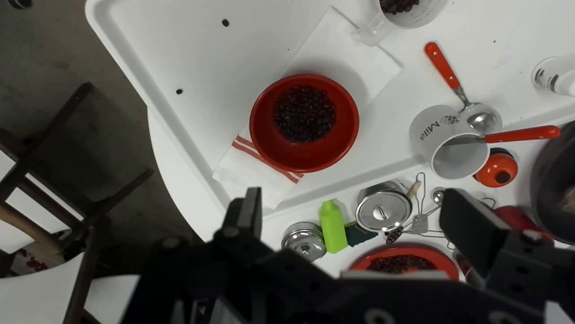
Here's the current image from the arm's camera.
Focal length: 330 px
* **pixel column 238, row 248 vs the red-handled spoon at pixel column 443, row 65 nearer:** pixel column 238, row 248
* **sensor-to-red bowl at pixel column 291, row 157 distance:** 54.1 centimeters
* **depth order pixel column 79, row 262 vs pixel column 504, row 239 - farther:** pixel column 79, row 262
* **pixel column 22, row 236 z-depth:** 101.5 centimeters
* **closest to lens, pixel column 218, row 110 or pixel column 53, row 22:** pixel column 218, row 110
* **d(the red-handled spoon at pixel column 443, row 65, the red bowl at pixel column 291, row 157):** 26.5 centimeters
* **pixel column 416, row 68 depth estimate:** 50.0 centimeters
